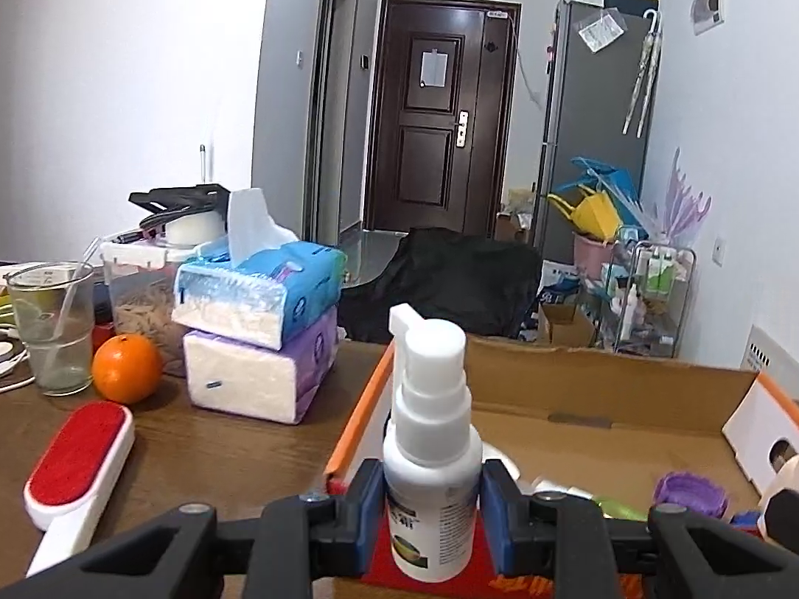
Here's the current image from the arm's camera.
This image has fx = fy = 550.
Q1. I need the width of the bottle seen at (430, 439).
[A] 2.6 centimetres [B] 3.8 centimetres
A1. [A]

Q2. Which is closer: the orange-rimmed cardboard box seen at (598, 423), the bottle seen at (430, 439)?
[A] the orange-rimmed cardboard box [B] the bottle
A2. [B]

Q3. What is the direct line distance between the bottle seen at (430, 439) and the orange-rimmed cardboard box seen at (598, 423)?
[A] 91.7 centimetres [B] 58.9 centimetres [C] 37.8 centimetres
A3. [C]

